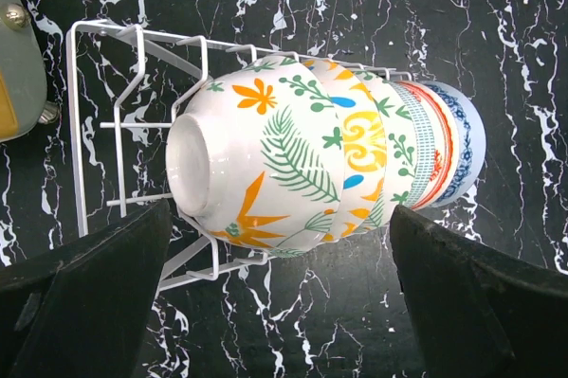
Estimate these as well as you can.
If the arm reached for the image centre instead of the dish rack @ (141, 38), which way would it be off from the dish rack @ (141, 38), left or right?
Right.
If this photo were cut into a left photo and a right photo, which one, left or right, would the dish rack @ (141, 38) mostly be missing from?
Right.
